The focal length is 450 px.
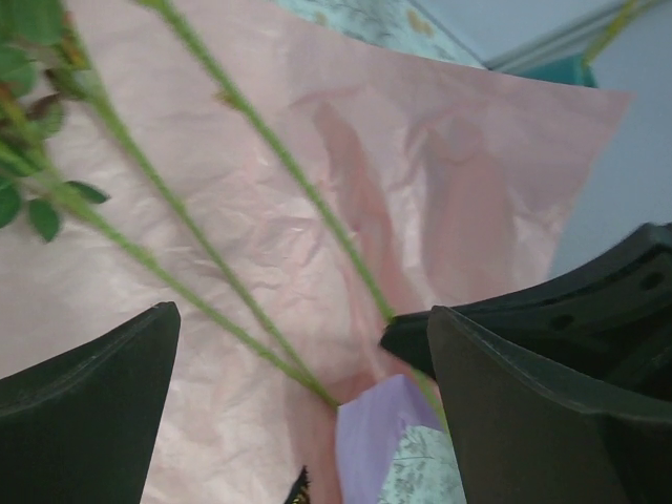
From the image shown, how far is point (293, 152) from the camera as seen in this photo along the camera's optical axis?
42.2cm

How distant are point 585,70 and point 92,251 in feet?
1.523

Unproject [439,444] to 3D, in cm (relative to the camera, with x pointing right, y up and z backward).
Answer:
(11.8, -22.0, -51.8)

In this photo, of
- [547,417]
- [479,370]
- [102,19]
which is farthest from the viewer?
[102,19]

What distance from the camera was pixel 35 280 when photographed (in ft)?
0.815

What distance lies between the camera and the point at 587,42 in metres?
0.815

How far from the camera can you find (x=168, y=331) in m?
0.135

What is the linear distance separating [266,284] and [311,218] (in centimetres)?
7.8

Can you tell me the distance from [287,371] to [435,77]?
30.6 centimetres

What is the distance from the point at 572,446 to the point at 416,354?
5.61 inches

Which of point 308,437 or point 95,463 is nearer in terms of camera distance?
point 95,463

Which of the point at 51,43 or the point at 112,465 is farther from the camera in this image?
the point at 51,43

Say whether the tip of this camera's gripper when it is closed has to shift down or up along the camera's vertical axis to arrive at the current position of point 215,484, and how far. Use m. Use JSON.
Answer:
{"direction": "down", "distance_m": 0.141}

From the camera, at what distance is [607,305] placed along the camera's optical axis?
0.166m

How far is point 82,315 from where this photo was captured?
264 millimetres

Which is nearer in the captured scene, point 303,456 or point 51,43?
point 51,43

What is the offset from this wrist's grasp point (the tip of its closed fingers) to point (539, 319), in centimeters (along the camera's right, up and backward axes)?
(9.1, -0.7, -3.4)

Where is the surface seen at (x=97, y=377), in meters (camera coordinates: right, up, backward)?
(-0.049, -0.026, -0.088)

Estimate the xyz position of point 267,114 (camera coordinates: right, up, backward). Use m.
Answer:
(-0.064, 0.126, -0.414)

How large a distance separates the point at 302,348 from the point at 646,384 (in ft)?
0.885

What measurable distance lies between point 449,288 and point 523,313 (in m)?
0.211

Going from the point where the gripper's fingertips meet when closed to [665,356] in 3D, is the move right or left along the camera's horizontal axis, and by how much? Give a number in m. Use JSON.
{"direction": "right", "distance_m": 0.121}

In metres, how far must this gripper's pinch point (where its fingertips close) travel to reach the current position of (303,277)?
0.249

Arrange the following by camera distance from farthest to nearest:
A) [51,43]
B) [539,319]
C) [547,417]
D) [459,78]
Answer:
1. [459,78]
2. [51,43]
3. [539,319]
4. [547,417]

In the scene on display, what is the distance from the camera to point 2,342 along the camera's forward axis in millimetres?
227

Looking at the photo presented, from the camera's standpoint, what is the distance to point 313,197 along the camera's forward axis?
0.419 metres

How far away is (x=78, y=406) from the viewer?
81 mm
